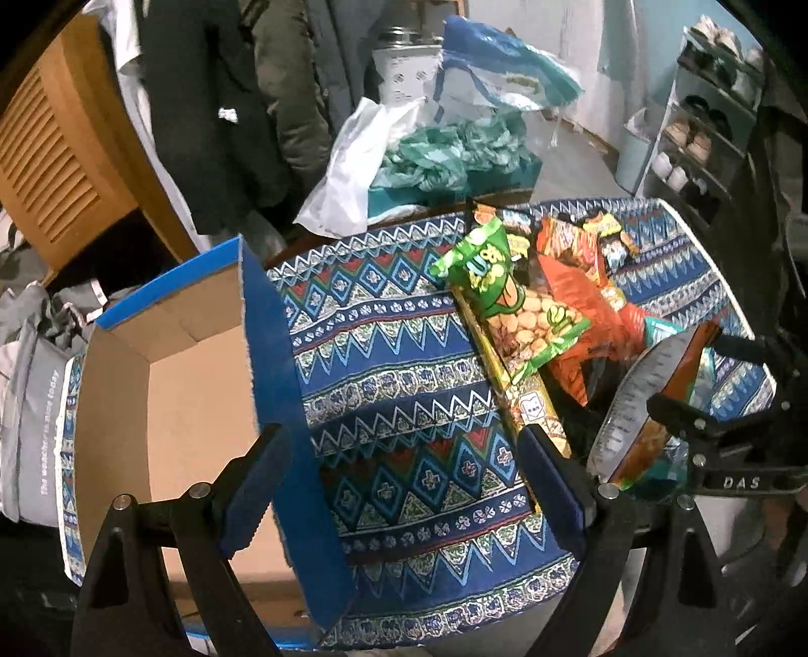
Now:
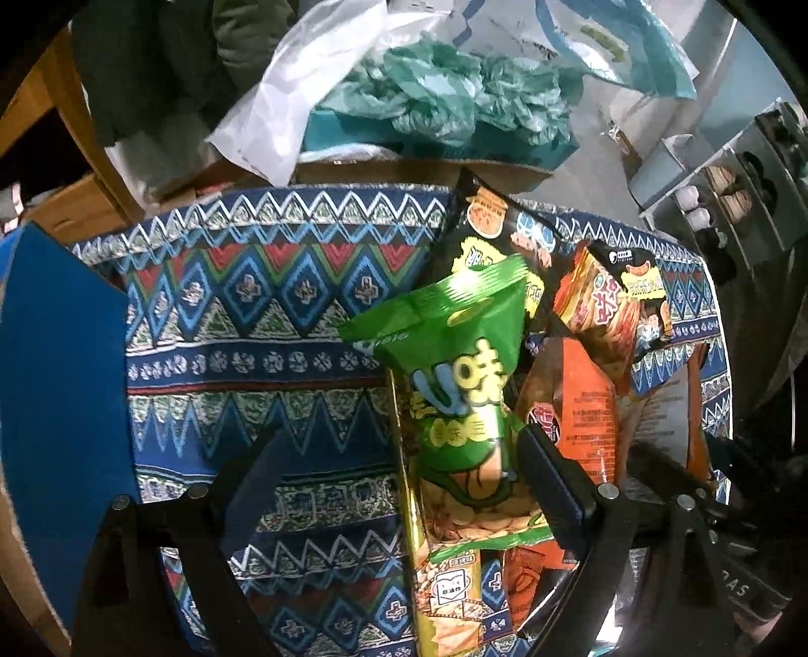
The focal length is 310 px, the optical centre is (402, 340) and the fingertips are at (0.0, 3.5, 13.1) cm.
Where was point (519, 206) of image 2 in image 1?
[502, 207]
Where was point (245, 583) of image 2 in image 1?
[394, 438]
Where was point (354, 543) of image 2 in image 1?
[463, 401]
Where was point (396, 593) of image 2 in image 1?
[500, 439]
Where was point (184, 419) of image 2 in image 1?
[347, 343]
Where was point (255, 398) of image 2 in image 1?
[390, 324]
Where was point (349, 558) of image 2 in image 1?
[462, 412]
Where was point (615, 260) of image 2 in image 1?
[576, 219]
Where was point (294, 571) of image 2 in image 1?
[428, 422]
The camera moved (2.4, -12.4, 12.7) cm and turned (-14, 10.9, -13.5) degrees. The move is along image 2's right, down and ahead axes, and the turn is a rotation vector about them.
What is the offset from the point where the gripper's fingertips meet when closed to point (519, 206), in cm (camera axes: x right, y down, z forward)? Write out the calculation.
In image 1: (502, 207)
Lens distortion: too large to triangulate
Estimated depth ≈ 18.8 cm
Right of the camera ≈ 8.0 cm
Down from the camera ≈ -9.1 cm
From the fingertips = (right, down, depth) - fingertips = (8.0, -9.1, 18.8) - (0.0, 3.5, 13.1) = (8.0, -12.6, 5.7) cm
Between the fingers? no
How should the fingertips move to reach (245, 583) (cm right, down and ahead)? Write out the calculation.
In image 1: (394, 438)
Lens distortion: too large to triangulate
Estimated depth ≈ 11.6 cm
Right of the camera ≈ -8.7 cm
Down from the camera ≈ 13.5 cm
From the fingertips = (right, down, depth) - fingertips = (-8.7, 13.5, 11.6) - (0.0, 3.5, 13.1) = (-8.7, 10.0, -1.5) cm
Between the fingers? no
